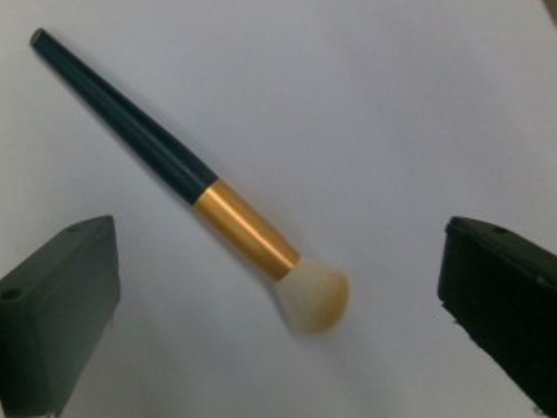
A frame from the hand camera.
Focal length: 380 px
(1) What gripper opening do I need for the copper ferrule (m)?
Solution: ~0.016 meters
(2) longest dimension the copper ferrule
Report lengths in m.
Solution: ~0.045 meters
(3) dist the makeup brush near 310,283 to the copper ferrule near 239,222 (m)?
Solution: ~0.037 meters
